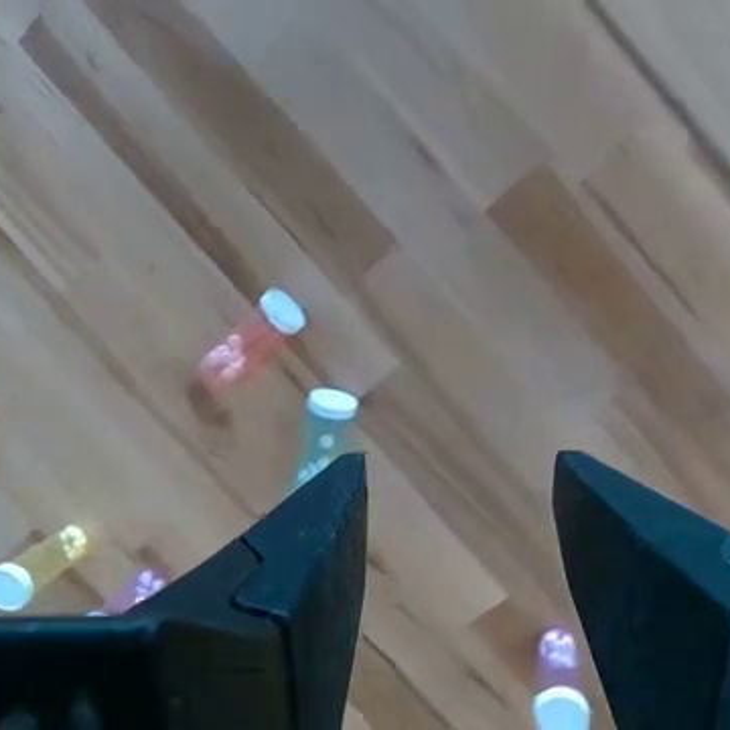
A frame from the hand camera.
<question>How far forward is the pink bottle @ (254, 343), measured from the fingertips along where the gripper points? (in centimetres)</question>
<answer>26.3 centimetres</answer>
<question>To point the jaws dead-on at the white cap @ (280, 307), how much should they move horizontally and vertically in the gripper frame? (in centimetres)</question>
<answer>Left: 8.1 centimetres / down: 4.0 centimetres</answer>
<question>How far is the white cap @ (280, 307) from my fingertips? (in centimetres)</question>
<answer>26.8 centimetres</answer>
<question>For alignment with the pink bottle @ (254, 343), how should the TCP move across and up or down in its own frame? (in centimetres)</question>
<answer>Left: 10.0 centimetres / down: 6.4 centimetres</answer>
